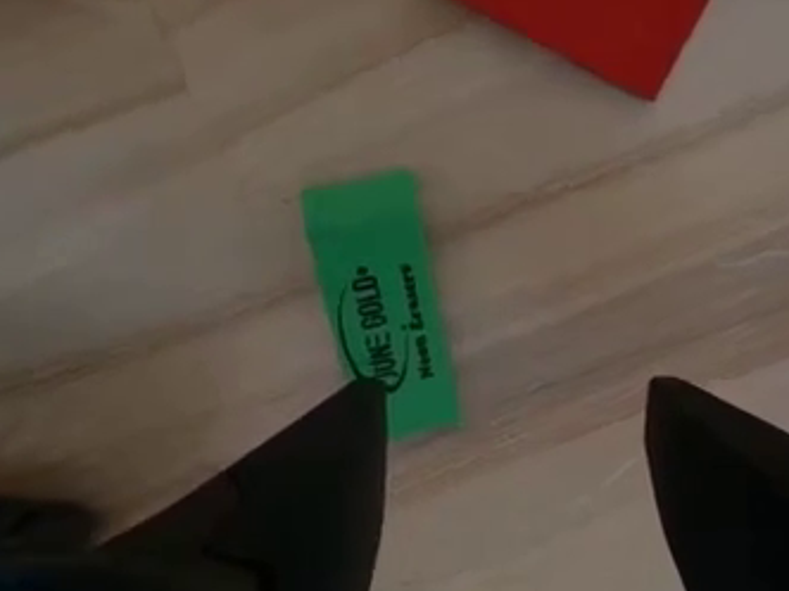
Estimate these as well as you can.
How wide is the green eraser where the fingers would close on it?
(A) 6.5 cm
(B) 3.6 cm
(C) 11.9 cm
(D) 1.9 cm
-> (D)
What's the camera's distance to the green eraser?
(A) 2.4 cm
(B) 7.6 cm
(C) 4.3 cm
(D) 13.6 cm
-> (D)
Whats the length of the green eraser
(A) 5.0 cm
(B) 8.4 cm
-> (A)
